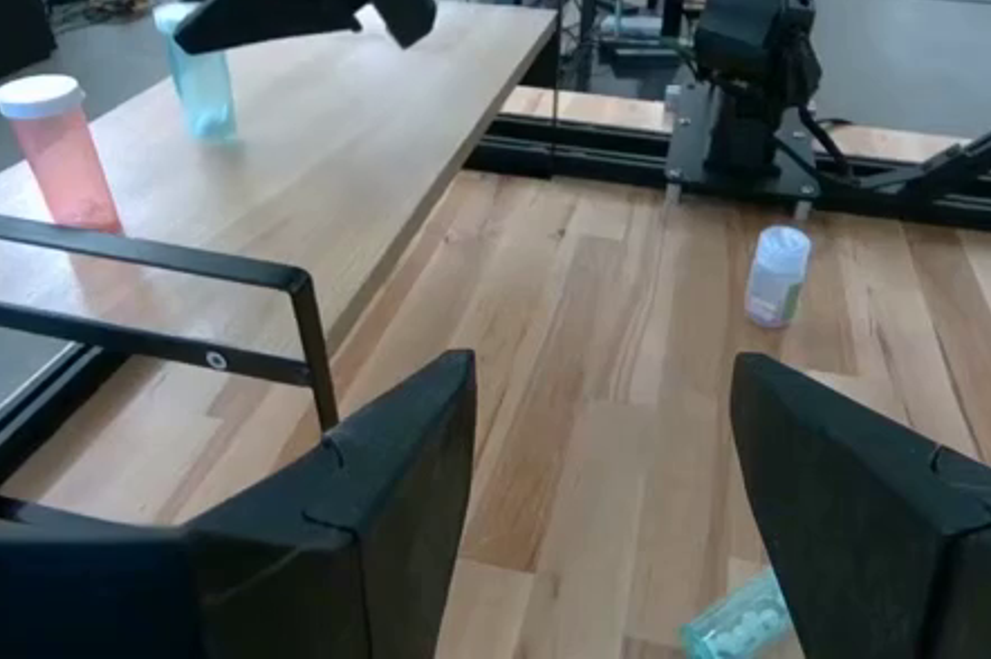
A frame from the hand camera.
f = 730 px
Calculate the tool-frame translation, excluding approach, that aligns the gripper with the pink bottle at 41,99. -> Go 19.2 cm to the left and 2.2 cm up.
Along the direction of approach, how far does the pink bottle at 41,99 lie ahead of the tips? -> About 16.2 cm, forward only.
